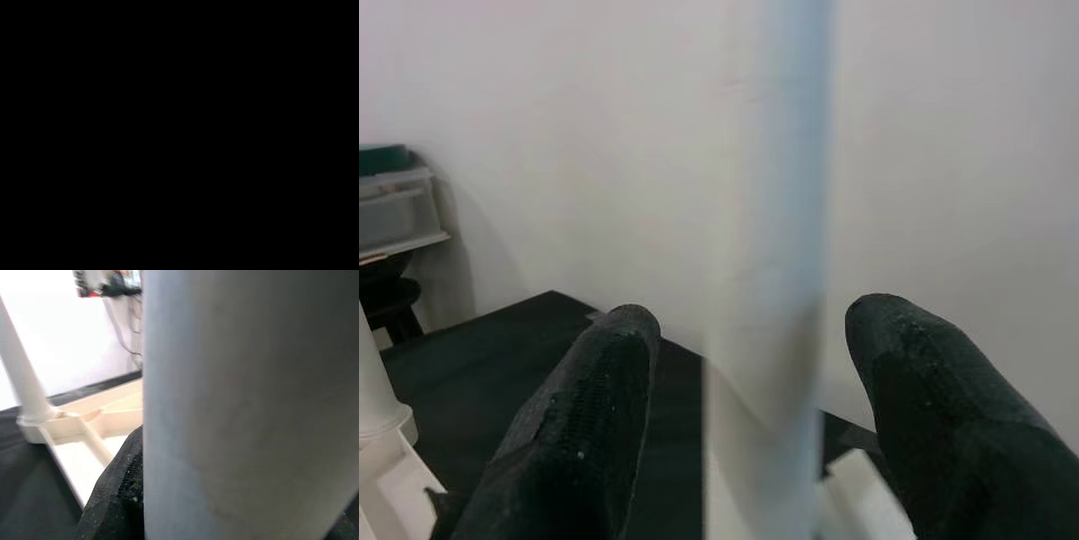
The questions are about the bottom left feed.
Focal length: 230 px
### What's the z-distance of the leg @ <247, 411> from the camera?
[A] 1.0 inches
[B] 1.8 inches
B

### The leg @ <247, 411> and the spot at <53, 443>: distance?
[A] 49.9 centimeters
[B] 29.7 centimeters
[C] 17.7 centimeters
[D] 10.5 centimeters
B

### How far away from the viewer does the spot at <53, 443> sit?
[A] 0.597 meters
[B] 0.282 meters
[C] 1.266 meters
B

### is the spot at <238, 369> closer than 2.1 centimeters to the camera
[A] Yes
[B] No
B

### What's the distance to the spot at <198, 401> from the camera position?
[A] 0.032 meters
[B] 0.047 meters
B

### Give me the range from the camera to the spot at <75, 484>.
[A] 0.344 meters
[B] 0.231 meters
B

